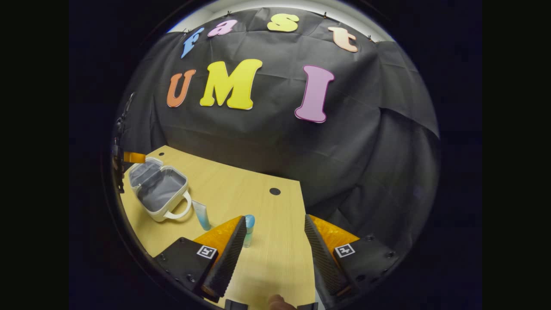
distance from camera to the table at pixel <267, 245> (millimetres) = 385
